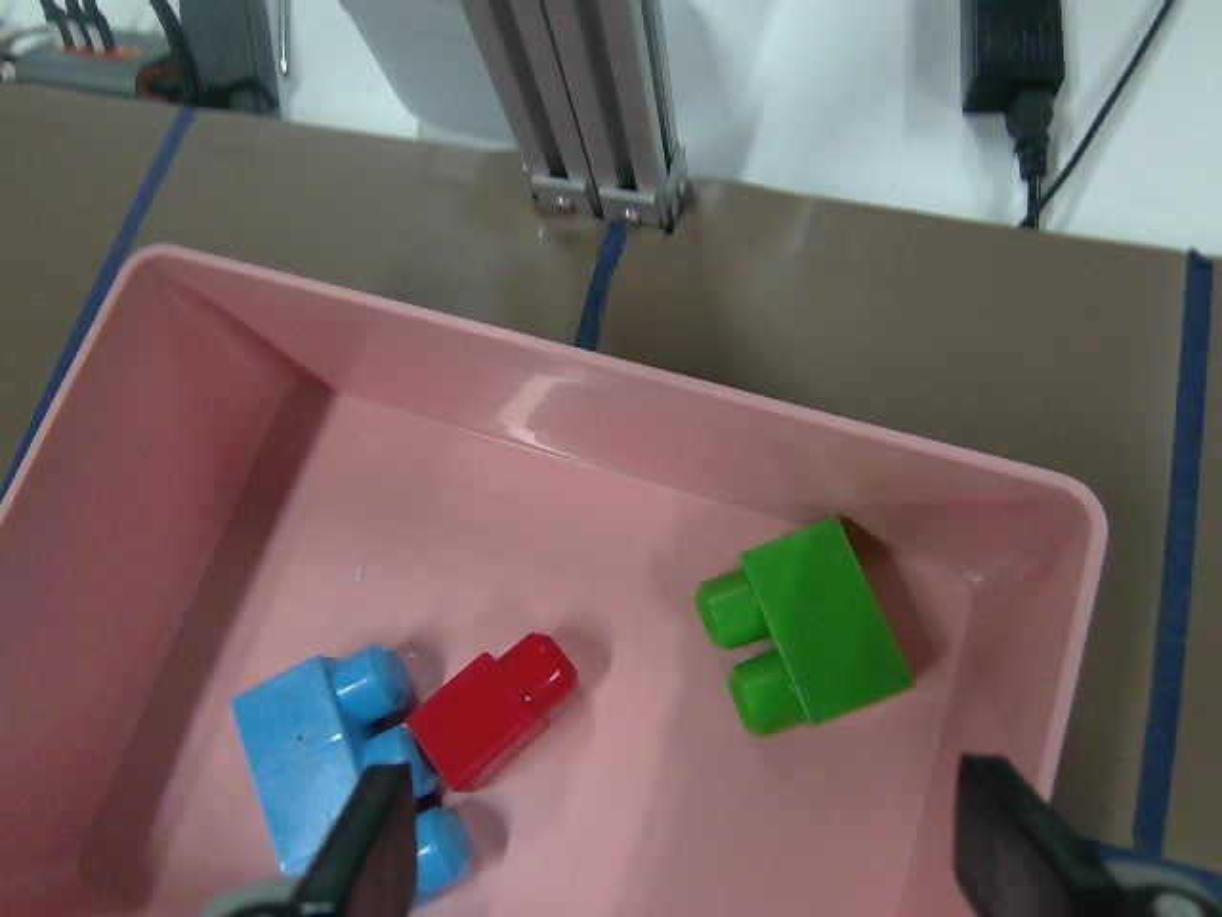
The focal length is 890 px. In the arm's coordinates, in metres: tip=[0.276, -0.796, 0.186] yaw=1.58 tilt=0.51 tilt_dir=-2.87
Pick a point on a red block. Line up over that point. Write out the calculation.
Red block: at (489, 711)
Spot straight below the gripper: (721, 794)
Error right in the image ~ -0.077 m
Error up in the image ~ 0.028 m
Image right, in the arm's axes = (cos(yaw), sin(yaw)) = (cos(1.58), sin(1.58)) = (-0.009, 1.000)
Image up, in the arm's axes = (-sin(yaw), cos(yaw)) = (-1.000, -0.009)
Move = error right * image right + error up * image up = -0.077 * (-0.009, 1.000) + 0.028 * (-1.000, -0.009) = (-0.027, -0.077) m
New position = tip + move = (0.276, -0.796) + (-0.027, -0.077) = (0.249, -0.873) m
Distance to move = sqrt((-0.027)**2 + (-0.077)**2) = 0.082 m
Lined up before the move (within 0.02 m)? 0.082 >= 0.02, so no
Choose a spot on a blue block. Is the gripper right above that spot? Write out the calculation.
Blue block: at (308, 725)
Spot straight below the gripper: (721, 794)
Error right in the image ~ -0.146 m
Error up in the image ~ 0.025 m
Image right, in the arm's axes = (cos(yaw), sin(yaw)) = (cos(1.58), sin(1.58)) = (-0.009, 1.000)
Image up, in the arm's axes = (-sin(yaw), cos(yaw)) = (-1.000, -0.009)
Move = error right * image right + error up * image up = -0.146 * (-0.009, 1.000) + 0.025 * (-1.000, -0.009) = (-0.024, -0.146) m
New position = tip + move = (0.276, -0.796) + (-0.024, -0.146) = (0.252, -0.942) m
Distance to move = sqrt((-0.024)**2 + (-0.146)**2) = 0.148 m
Lined up (within 0.02 m)? 0.148 >= 0.02, so no
